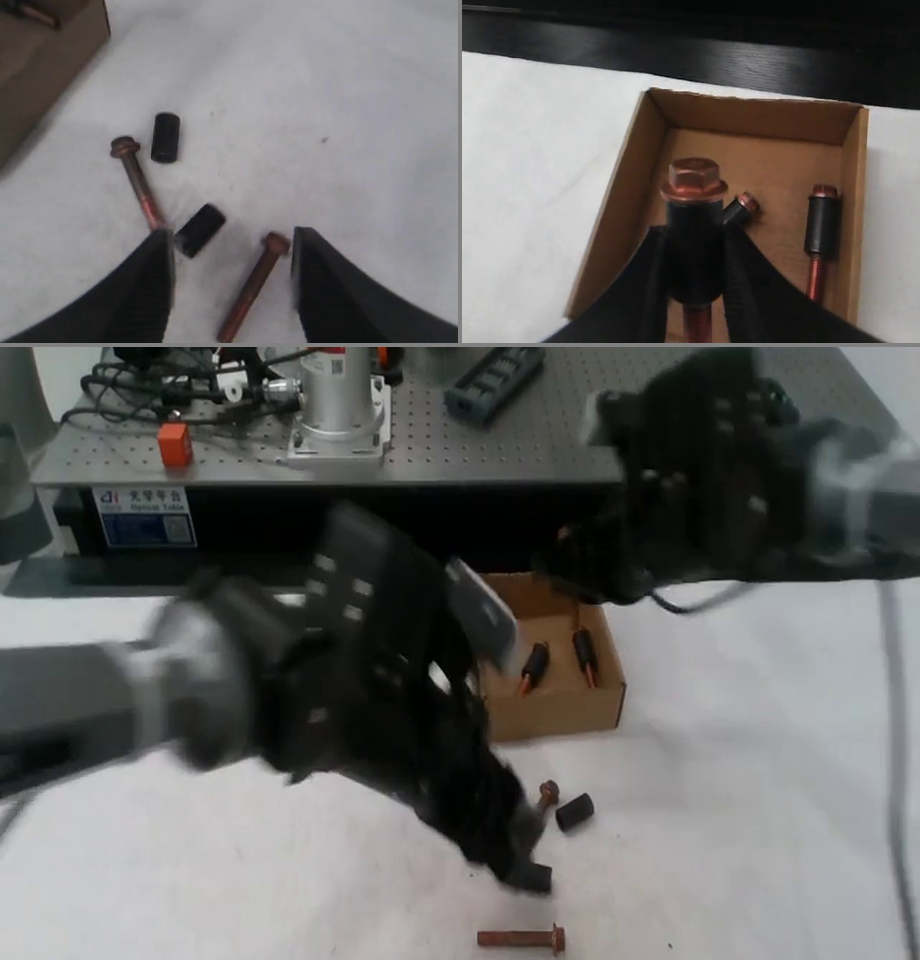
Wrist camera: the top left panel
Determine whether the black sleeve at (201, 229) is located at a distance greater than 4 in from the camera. yes
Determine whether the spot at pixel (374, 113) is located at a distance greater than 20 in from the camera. no
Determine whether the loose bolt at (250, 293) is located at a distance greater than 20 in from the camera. no
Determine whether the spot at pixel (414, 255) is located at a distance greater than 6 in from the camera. yes
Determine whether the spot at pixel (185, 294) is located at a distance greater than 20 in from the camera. no
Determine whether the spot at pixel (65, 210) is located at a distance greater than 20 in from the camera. no
